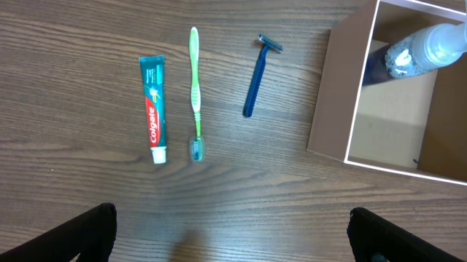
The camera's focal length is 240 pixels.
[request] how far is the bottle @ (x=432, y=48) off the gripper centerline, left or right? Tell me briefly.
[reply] 0.194 m right, roughly.
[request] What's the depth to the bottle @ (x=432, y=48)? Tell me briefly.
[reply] Maybe 0.230 m.
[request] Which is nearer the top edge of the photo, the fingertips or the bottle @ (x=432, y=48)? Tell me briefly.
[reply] The bottle @ (x=432, y=48) is closer to the top edge than the fingertips.
